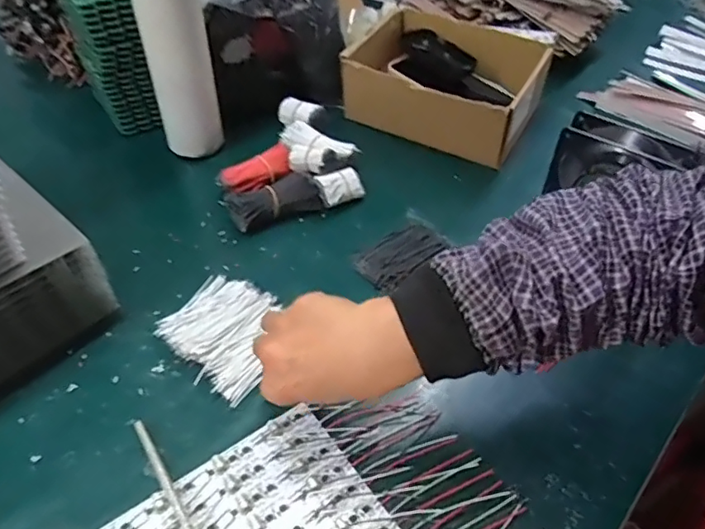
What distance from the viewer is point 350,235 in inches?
23.33

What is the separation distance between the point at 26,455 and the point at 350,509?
0.244 metres

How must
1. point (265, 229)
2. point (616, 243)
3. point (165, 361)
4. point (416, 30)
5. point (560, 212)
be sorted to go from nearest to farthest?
point (616, 243) → point (560, 212) → point (165, 361) → point (265, 229) → point (416, 30)

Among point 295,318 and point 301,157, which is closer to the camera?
point 295,318

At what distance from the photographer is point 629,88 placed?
0.762m

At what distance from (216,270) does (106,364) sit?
0.435 ft

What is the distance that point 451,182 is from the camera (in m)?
0.649

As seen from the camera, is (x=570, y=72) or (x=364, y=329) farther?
(x=570, y=72)

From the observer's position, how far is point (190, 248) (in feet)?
1.859

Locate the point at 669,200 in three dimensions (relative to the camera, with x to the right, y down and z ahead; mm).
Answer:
(188, -38, 318)

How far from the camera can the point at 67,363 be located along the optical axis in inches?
18.58

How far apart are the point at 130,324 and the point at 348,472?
24.0cm

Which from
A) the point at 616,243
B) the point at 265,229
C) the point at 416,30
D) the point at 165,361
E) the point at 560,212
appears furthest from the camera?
the point at 416,30

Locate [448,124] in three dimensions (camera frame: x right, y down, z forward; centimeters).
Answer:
(11.3, -16.4, 64.7)

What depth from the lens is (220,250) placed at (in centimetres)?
57.1

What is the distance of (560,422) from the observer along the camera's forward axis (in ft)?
1.434

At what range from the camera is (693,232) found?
0.300m

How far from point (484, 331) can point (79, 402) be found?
1.086ft

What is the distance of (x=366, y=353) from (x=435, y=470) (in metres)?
0.135

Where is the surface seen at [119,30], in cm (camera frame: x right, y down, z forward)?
(-25.3, -25.4, 62.2)

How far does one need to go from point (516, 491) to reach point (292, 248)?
317 millimetres

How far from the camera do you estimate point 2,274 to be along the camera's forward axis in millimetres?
420

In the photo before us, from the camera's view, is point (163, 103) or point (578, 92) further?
point (578, 92)
